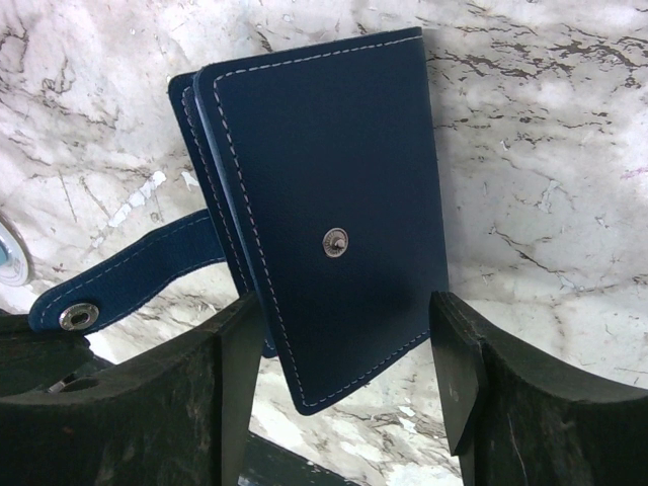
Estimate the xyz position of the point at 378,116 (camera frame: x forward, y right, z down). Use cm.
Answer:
(12.7, 1.6, -3.7)

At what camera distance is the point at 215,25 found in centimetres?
17.0

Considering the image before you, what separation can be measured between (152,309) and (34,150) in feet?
0.36

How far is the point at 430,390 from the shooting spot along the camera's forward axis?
20.6 centimetres

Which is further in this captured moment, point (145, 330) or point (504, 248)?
point (145, 330)

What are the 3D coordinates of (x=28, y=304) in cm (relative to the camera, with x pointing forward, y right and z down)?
(35.3, -22.2, 4.6)

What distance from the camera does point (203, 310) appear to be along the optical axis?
25.9 cm

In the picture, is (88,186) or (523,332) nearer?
(523,332)

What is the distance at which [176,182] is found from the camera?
8.63 inches

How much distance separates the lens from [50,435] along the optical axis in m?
0.05

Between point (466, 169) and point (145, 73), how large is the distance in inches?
5.61

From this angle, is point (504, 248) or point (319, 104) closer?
point (319, 104)

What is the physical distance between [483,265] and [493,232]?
0.59 inches

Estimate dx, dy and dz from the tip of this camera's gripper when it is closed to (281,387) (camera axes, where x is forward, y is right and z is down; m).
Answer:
(0.110, -0.033, 0.065)

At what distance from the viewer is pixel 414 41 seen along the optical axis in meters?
0.13

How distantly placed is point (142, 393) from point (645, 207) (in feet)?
0.48

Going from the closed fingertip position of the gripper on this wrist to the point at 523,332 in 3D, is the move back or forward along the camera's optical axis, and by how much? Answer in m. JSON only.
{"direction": "forward", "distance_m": 0.019}

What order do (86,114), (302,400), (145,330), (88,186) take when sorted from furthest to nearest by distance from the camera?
1. (145,330)
2. (88,186)
3. (86,114)
4. (302,400)

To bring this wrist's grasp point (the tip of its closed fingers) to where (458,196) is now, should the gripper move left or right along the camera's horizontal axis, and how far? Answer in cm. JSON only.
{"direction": "right", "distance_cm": 4.0}

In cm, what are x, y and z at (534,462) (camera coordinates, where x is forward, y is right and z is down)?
(6.1, 3.1, 3.2)

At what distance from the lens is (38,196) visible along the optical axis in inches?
10.98

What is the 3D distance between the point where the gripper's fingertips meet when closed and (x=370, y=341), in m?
0.02

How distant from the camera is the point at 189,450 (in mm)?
88

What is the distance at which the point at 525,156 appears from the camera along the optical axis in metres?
0.14

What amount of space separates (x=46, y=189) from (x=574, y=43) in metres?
0.28

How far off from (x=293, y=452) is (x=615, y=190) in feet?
0.81

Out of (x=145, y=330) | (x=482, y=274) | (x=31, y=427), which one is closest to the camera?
(x=31, y=427)
